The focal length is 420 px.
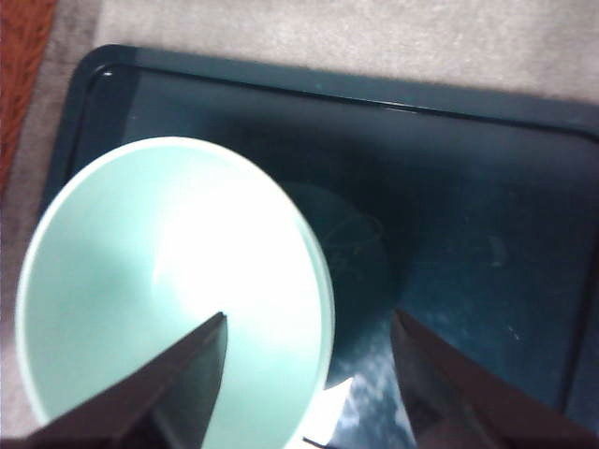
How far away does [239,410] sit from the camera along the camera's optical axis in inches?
6.47

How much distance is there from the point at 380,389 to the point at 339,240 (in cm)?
6.1

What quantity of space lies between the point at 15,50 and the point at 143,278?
0.144 meters

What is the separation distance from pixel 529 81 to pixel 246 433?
0.167m

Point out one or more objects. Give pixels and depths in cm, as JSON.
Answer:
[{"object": "dark tray", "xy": [468, 235], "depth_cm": 16.2}]

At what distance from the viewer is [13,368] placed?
23.4 cm

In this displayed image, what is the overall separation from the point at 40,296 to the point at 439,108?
17.0cm

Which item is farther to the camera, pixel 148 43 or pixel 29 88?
pixel 29 88

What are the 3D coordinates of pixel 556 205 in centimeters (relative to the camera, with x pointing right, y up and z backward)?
(9.0, 0.6, -15.3)

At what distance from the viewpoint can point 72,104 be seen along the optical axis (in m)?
0.223

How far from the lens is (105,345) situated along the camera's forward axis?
0.178 metres

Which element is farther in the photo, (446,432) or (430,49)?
(430,49)

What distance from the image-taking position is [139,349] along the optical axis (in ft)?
0.613

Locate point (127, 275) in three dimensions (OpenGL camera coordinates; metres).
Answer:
(-0.080, -0.023, -0.188)

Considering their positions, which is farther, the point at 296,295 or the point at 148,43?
the point at 148,43

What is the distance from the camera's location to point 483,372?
8.5 centimetres

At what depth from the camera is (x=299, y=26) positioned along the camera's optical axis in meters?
0.193

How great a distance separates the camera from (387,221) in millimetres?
172
